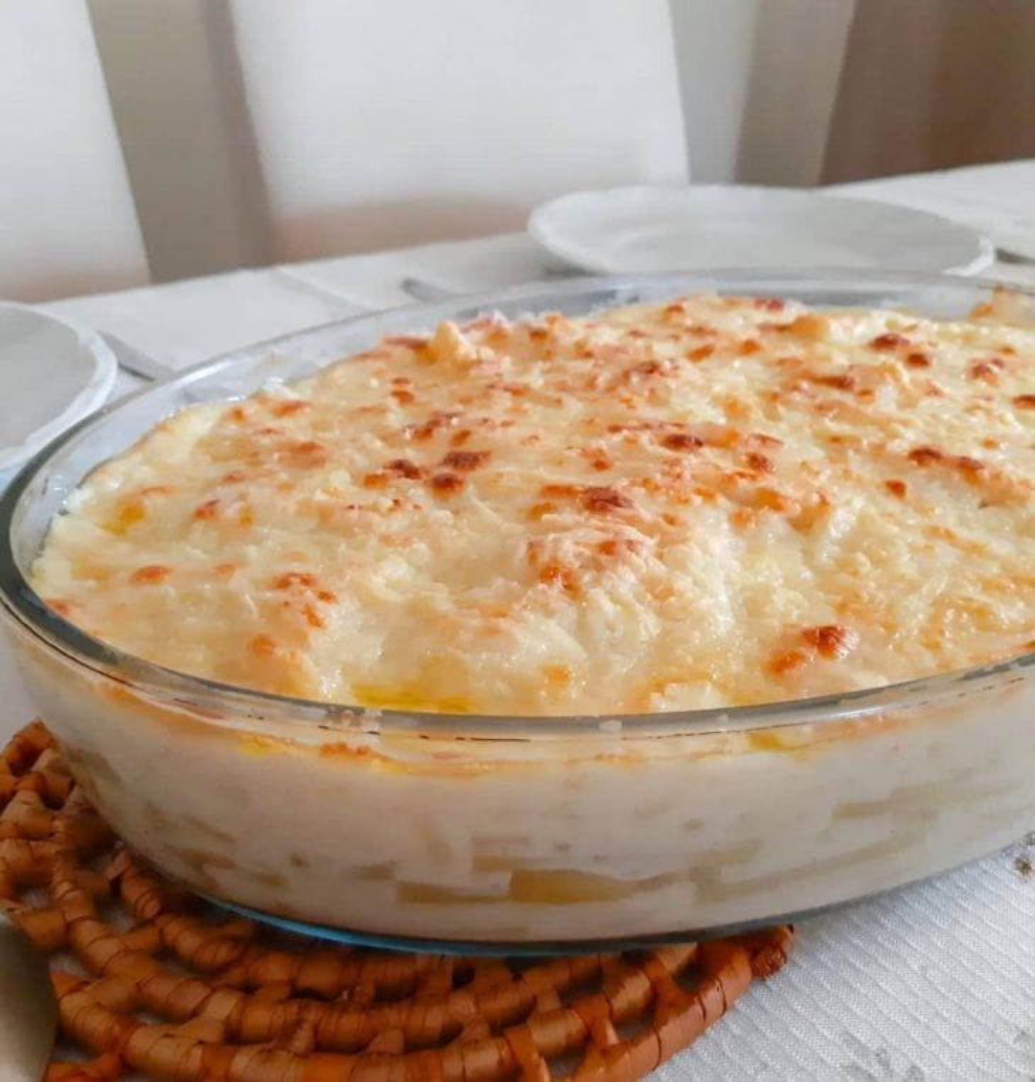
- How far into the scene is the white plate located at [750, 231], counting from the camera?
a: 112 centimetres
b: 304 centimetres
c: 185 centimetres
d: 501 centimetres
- a
